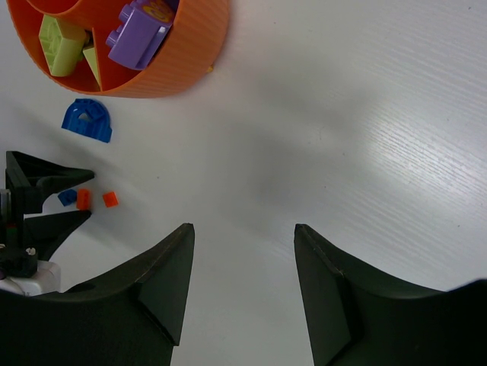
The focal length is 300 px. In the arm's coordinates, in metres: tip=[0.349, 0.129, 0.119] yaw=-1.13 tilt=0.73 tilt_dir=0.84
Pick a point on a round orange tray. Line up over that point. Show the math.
Round orange tray: at (193, 42)
Going straight down, the gripper lands at: (292, 184)
Error right in the image ≈ -0.057 m
Error up in the image ≈ 0.108 m
Image right, in the arm's axes = (cos(yaw), sin(yaw)) = (cos(-1.13), sin(-1.13)) = (0.427, -0.904)
Image up, in the arm's axes = (-sin(yaw), cos(yaw)) = (0.904, 0.427)
Move = error right × image right + error up × image up = -0.057 × (0.427, -0.904) + 0.108 × (0.904, 0.427) = (0.073, 0.098) m
Goal = tip + move = (0.349, 0.129) + (0.073, 0.098) = (0.422, 0.227) m
Distance to move = √(0.073² + 0.098²) = 0.122 m
Lined up before the move (within 0.02 m)? 0.122 ≥ 0.02, so no
